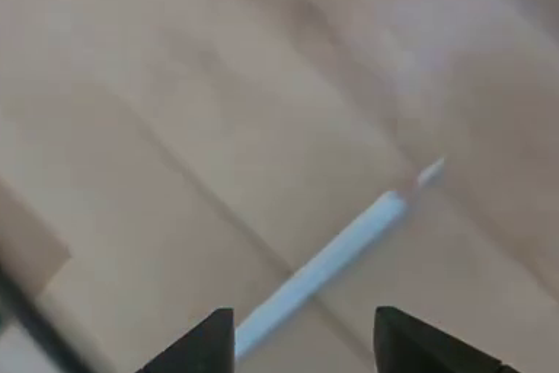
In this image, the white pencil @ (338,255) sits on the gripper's right.
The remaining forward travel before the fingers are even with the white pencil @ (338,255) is 0.028 metres.
